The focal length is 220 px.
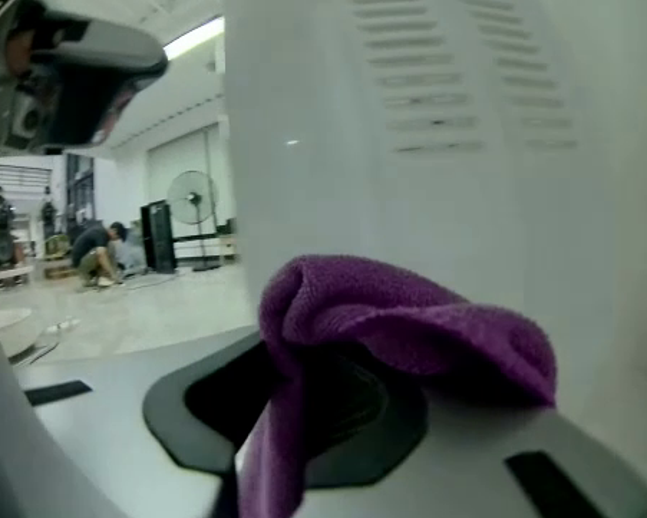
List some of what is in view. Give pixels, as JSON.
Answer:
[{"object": "cloth", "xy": [402, 332]}]

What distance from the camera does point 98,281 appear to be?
1935 mm

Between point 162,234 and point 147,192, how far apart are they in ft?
6.284

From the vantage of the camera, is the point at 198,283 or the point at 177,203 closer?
the point at 198,283

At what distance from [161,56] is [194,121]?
14.347ft

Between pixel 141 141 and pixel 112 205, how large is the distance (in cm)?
167.5

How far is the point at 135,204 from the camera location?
347.6cm

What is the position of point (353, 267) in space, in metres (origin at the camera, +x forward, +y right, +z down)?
(0.093, 0.013, 0.004)

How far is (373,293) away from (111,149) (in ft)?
20.853

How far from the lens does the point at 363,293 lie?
9.1 cm

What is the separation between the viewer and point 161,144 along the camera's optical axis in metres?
3.249

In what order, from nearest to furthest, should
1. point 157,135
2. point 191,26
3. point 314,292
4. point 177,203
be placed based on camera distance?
point 314,292 → point 191,26 → point 177,203 → point 157,135

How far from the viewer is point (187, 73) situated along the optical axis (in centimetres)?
197.9

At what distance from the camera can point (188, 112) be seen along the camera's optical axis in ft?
9.778

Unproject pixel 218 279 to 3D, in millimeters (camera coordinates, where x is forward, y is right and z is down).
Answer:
(2169, -1106, 242)

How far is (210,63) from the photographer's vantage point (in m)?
1.687

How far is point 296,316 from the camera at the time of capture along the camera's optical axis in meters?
0.092

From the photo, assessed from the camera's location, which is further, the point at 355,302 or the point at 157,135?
the point at 157,135
